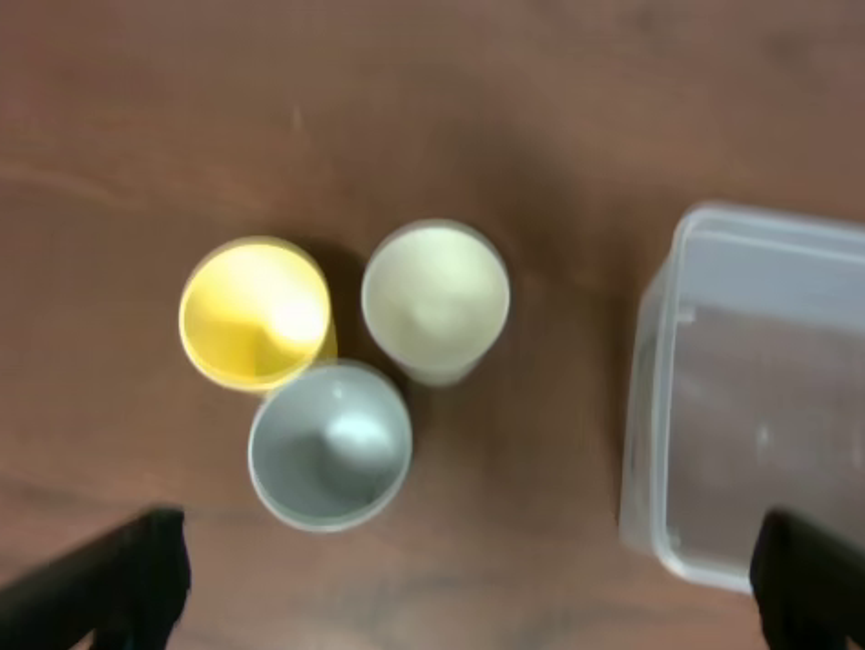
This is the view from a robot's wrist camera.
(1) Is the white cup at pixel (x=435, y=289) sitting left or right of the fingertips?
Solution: left
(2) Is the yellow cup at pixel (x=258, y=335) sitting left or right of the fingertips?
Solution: left
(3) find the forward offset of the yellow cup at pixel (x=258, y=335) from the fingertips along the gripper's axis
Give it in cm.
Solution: 26.3 cm
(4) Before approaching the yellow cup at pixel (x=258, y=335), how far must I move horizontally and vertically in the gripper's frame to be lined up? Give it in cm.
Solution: left by 13.0 cm; down by 9.6 cm
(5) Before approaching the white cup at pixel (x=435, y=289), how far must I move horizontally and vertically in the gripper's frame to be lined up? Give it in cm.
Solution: left by 1.5 cm; down by 5.0 cm
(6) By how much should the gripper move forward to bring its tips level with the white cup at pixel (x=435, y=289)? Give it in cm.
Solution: 22.7 cm
